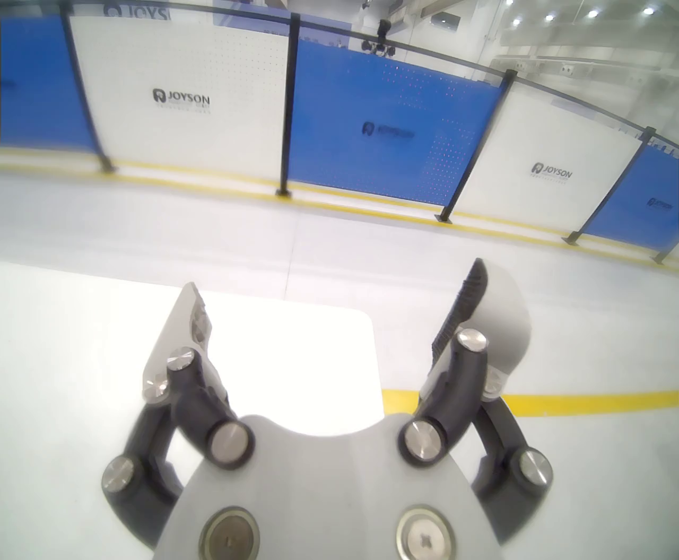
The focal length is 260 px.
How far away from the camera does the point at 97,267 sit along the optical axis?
126.4 cm

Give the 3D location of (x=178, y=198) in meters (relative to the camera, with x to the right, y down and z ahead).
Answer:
(-1.140, -0.497, 1.810)

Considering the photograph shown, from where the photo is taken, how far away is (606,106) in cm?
180.8

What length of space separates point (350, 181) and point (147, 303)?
75.16 inches

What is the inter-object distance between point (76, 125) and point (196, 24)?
1276mm

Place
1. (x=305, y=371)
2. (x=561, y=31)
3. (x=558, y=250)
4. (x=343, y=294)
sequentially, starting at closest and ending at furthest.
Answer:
(x=305, y=371)
(x=343, y=294)
(x=561, y=31)
(x=558, y=250)

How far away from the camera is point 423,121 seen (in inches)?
72.40

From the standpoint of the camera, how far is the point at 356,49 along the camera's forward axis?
1575 millimetres

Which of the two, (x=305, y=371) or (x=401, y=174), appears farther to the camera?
(x=401, y=174)

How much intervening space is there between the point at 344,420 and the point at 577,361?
166.3cm

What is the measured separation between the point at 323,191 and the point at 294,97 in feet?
2.320

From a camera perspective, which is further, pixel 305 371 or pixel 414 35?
pixel 414 35

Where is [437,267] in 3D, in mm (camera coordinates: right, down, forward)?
(689, 0, 1723)

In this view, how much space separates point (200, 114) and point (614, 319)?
10.644 ft

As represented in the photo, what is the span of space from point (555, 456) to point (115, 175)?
3152 mm

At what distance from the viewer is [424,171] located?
82.02 inches

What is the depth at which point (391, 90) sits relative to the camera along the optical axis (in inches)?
67.49

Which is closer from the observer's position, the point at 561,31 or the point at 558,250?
the point at 561,31

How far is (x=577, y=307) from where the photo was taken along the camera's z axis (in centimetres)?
165.7

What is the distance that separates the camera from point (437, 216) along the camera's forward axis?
2.309 meters

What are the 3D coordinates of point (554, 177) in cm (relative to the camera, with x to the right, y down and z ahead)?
(190.9, -78.1, 213.2)

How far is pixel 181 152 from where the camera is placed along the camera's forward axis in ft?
6.407

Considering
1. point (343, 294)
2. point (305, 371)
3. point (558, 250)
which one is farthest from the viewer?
point (558, 250)
